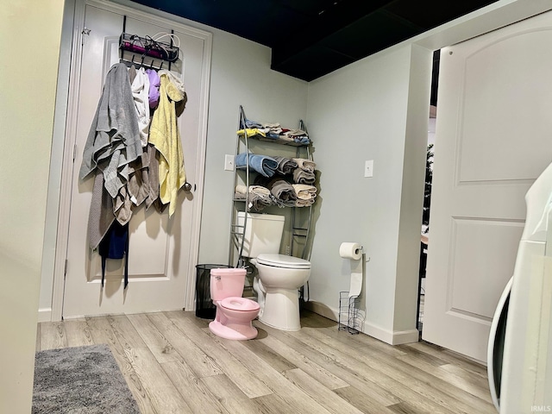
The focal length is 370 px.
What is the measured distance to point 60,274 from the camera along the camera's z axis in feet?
7.80

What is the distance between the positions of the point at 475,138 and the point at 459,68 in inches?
19.3

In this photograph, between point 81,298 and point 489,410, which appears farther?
point 81,298

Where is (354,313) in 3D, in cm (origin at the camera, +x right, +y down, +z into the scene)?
(55, 75, 261)

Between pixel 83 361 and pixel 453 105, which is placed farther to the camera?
pixel 453 105

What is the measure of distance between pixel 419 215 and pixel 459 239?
11.9 inches

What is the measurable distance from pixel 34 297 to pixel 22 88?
1.69ft

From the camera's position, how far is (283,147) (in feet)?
10.5

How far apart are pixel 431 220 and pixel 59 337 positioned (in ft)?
7.68

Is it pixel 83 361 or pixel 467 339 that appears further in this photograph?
pixel 467 339

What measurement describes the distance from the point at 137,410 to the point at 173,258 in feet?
4.75

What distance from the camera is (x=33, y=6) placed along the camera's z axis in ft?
2.98

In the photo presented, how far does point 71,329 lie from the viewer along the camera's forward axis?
7.22ft

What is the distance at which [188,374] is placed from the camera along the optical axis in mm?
1719

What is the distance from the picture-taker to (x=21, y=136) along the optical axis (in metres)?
0.90

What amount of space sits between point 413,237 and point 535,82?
1.09 meters

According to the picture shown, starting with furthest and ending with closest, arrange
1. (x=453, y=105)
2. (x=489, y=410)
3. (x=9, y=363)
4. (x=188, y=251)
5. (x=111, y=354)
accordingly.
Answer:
1. (x=188, y=251)
2. (x=453, y=105)
3. (x=111, y=354)
4. (x=489, y=410)
5. (x=9, y=363)

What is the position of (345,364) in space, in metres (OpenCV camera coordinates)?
(0.37, 0.84, 1.98)

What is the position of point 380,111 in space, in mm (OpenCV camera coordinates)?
(729, -663, 2582)

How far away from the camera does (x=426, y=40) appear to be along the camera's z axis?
2.33 metres

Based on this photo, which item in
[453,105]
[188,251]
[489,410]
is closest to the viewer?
[489,410]

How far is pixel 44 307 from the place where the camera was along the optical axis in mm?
2336

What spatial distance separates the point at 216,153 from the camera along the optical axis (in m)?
2.89
